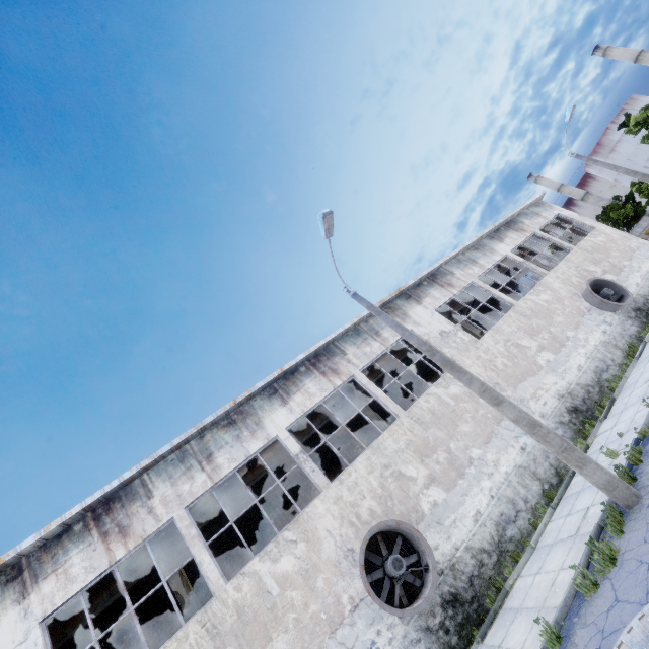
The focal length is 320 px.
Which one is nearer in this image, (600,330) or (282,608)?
(282,608)

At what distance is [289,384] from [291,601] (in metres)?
7.00

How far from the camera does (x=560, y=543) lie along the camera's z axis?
27.9ft

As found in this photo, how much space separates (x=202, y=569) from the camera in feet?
31.2

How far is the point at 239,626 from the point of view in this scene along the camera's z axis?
8719 millimetres

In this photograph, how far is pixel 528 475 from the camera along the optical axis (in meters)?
11.6

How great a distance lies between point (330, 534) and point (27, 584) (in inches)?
339

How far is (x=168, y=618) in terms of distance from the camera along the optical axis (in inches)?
744

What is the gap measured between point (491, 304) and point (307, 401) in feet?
88.0

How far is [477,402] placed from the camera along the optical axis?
1351 centimetres

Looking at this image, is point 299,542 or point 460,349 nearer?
point 299,542

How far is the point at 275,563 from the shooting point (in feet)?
31.7

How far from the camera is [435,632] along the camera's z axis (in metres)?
8.78

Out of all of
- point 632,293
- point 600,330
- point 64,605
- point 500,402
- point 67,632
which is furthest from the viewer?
point 632,293

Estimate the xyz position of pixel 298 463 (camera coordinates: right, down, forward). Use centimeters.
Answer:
(-94, 504, 1173)

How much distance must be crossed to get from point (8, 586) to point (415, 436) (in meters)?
13.1

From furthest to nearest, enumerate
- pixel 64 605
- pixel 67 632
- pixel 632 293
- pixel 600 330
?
pixel 632 293, pixel 600 330, pixel 67 632, pixel 64 605

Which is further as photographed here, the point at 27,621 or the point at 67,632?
the point at 67,632

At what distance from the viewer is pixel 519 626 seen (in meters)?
7.34

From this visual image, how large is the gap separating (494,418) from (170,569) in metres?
13.5

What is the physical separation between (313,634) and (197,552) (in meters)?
3.98

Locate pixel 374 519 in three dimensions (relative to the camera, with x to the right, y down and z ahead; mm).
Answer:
(1625, 6321, 10508)

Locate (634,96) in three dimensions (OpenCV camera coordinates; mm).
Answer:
(54149, -39792, 56719)
